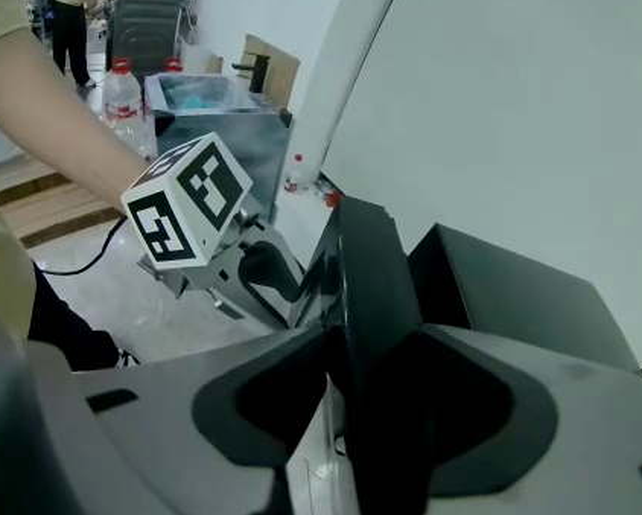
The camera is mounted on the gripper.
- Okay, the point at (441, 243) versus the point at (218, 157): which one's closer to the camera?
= point at (441, 243)
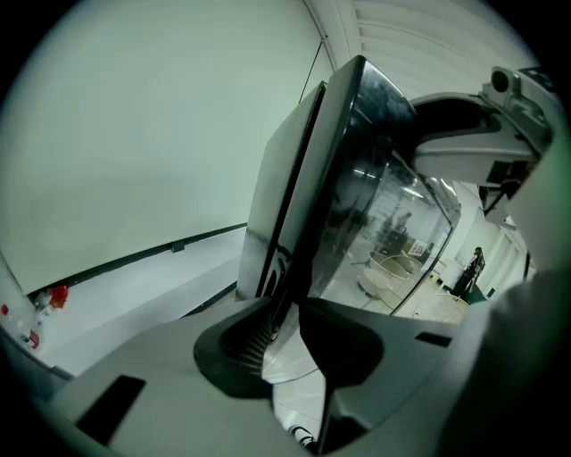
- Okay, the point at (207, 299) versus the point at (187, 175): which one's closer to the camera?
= point at (187, 175)
